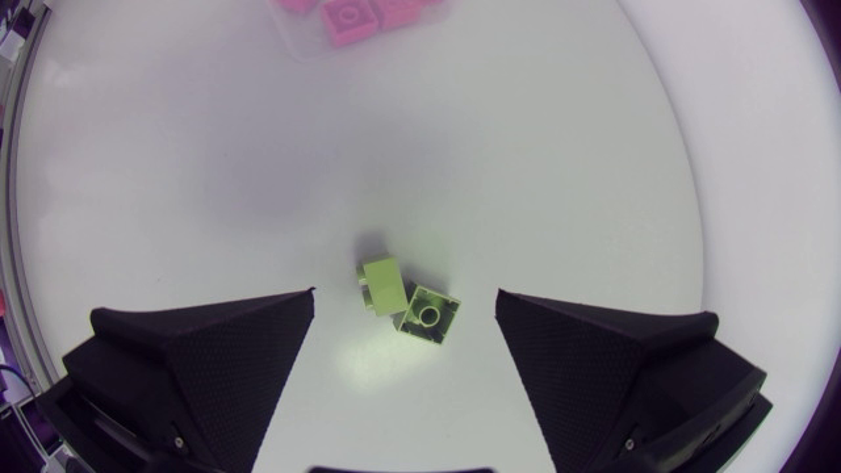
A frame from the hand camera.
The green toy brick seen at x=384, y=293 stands 31 millimeters high.
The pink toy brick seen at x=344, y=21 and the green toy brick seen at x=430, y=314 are 225 millimeters apart.
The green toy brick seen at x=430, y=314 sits 183 millimeters from the camera.
